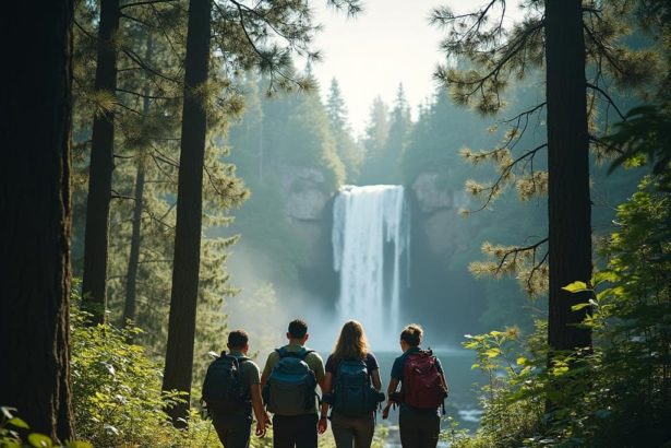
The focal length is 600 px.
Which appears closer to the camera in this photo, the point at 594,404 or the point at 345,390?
the point at 594,404

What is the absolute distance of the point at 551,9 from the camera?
6219 millimetres

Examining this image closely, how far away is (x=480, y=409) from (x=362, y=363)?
2359 centimetres

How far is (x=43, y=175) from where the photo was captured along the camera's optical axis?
3209 millimetres

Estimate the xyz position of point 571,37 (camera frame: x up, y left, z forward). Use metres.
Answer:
(1.90, -2.41, 6.16)

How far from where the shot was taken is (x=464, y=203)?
47.5m

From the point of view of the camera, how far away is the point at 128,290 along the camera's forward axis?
48.6ft

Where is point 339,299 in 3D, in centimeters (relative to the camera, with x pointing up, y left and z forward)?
(-587, -34, 4675)

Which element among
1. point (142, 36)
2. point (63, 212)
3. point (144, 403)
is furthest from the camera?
point (142, 36)

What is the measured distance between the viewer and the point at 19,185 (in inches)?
123

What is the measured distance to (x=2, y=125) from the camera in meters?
3.15

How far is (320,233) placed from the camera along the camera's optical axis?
51.8m

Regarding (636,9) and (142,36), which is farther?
(142,36)

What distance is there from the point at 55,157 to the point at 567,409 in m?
3.23

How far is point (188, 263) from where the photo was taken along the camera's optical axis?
7.73 m

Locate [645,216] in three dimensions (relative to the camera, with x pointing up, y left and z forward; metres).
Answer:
(0.05, -2.05, 4.00)

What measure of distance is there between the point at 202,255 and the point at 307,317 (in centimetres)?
3422

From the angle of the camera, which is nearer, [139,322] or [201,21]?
[201,21]

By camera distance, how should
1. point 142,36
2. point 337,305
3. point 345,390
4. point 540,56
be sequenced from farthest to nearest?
1. point 337,305
2. point 142,36
3. point 540,56
4. point 345,390

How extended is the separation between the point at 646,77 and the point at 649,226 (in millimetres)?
4193

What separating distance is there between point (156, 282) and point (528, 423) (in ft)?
42.5

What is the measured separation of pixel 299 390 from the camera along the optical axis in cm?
476

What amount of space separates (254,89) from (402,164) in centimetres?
1769
